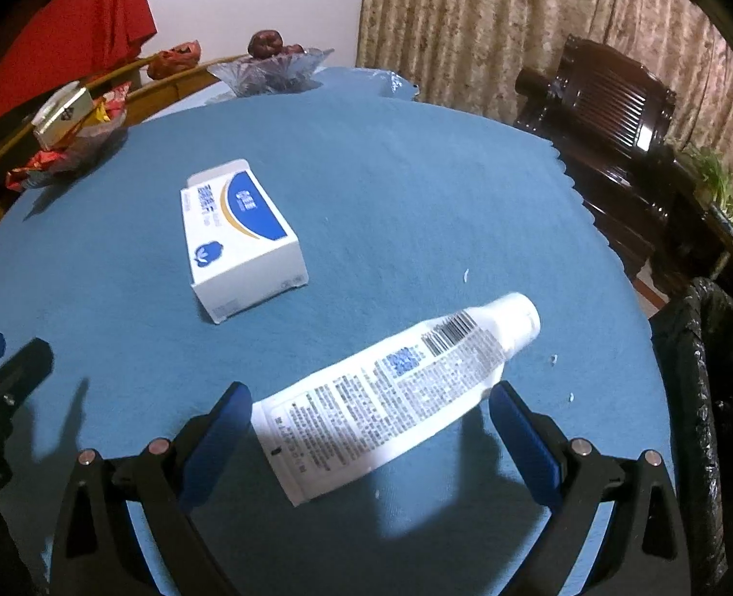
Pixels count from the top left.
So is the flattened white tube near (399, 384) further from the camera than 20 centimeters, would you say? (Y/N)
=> N
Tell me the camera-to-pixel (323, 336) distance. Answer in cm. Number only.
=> 13.9
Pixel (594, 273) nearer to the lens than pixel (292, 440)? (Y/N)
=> N
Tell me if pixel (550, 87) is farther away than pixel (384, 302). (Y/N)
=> Y
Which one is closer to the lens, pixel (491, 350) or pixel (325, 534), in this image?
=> pixel (325, 534)
